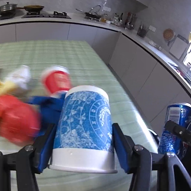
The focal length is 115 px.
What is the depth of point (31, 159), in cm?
6.5
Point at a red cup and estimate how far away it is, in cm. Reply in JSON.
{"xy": [58, 80], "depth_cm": 25.2}
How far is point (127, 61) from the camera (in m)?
1.65
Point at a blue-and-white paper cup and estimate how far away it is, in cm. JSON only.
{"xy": [84, 128], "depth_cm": 9.1}
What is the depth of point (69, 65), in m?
0.41
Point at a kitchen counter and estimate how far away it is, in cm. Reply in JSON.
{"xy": [29, 20], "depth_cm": 118.5}
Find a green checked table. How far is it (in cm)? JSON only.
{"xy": [48, 54], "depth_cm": 44.0}
